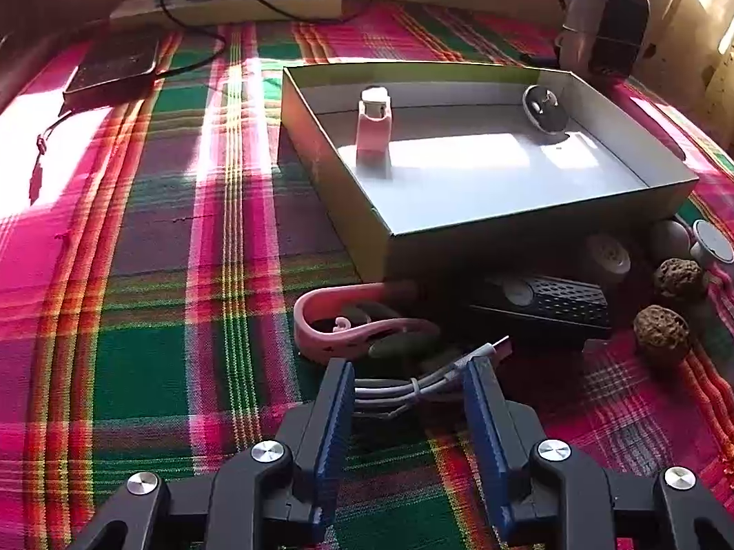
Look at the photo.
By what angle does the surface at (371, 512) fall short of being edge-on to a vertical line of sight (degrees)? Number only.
90
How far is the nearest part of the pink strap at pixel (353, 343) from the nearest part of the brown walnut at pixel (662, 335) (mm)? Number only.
91
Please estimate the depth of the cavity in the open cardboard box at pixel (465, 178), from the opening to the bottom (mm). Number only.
36
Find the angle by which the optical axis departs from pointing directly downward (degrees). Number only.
41
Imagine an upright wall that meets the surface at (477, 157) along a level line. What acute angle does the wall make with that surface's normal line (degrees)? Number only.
1
